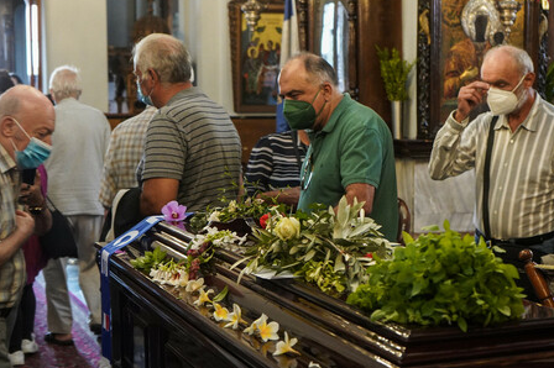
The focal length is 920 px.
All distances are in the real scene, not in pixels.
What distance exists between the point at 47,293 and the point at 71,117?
119cm

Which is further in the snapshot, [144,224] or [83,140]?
[83,140]

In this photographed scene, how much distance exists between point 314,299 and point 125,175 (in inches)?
133

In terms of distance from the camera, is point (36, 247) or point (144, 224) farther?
point (36, 247)

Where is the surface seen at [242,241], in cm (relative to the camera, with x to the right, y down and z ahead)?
(-10, 18, 280)

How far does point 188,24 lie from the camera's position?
12.8 m

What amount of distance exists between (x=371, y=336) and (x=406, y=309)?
3.2 inches

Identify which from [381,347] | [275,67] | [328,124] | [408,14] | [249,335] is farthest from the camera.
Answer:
[275,67]

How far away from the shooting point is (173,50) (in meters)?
3.78

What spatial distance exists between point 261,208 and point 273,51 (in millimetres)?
9174

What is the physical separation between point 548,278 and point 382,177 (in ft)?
2.27

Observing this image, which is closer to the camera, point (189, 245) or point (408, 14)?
point (189, 245)

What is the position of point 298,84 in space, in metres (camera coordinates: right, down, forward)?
(0.08, -0.37, 3.41)

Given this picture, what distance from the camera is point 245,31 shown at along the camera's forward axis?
11.9 meters

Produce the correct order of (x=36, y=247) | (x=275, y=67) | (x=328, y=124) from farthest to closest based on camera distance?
(x=275, y=67) → (x=36, y=247) → (x=328, y=124)

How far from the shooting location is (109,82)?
13745 millimetres

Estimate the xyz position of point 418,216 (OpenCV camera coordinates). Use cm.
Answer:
(116, 27, 751)

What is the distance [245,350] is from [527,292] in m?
1.62

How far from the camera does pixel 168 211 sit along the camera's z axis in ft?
10.8

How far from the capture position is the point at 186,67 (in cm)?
380

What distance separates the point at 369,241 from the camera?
2.18 meters

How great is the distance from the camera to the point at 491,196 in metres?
3.67

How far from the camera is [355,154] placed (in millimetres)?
3266
